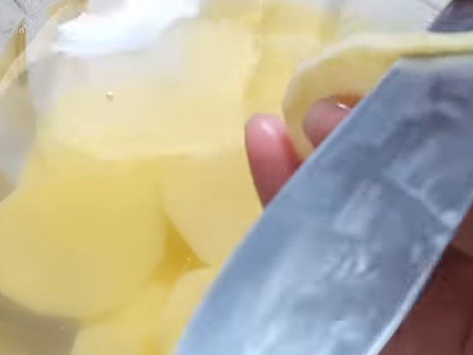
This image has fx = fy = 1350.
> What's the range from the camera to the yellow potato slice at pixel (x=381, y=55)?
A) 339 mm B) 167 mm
A
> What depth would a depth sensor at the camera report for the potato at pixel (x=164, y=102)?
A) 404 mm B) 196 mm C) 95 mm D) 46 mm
A
